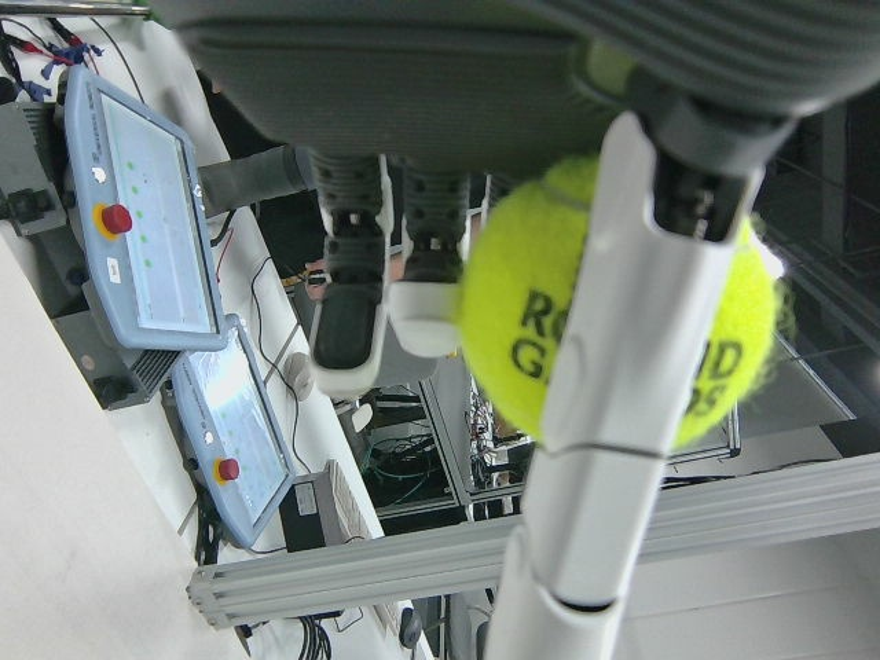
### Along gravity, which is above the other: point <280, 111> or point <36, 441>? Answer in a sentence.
It's point <280, 111>.

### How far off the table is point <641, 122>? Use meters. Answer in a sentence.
Its height is 0.437 m.

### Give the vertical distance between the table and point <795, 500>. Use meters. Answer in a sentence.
It's 0.593 m up.

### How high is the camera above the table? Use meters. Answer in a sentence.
The camera is at 0.420 m.

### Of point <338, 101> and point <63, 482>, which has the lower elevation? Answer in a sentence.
Point <63, 482> is lower.

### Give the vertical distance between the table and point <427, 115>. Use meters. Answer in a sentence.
It's 0.406 m up.

